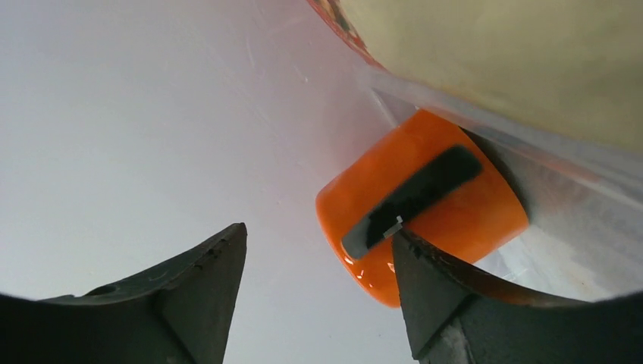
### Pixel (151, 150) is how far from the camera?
About 21.4 cm from the camera.

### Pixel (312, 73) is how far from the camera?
About 21.3 cm from the camera.

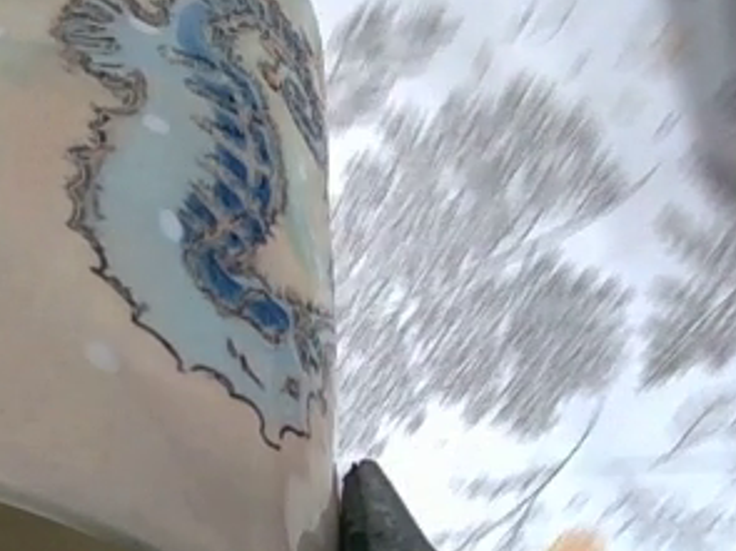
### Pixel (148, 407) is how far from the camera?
About 9.5 cm from the camera.

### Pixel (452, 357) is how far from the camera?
About 31.7 cm from the camera.

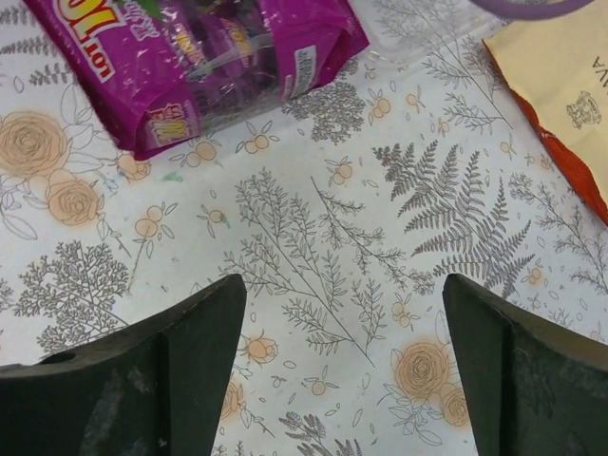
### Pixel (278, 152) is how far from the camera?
About 28.5 cm from the camera.

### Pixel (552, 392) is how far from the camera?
About 6.8 cm from the camera.

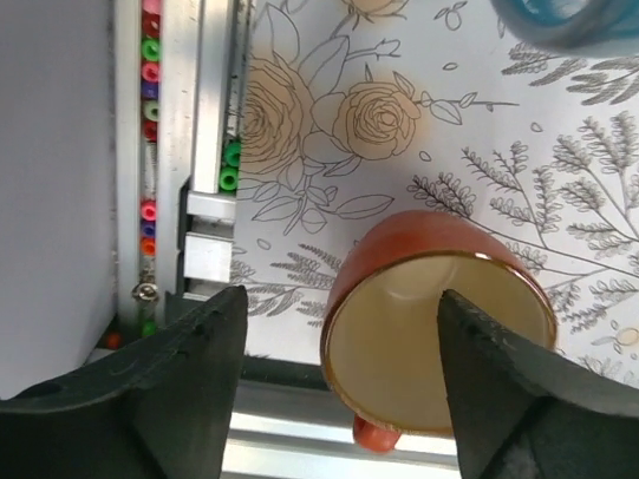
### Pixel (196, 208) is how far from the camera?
About 20.4 cm from the camera.

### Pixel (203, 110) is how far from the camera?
About 18.5 cm from the camera.

